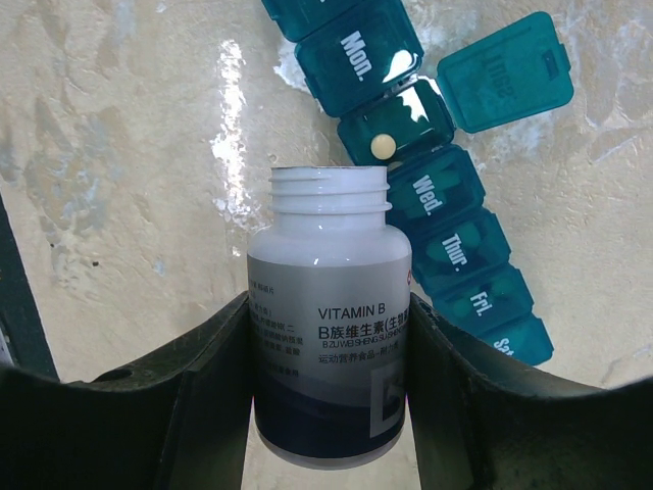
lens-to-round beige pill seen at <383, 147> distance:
156 mm
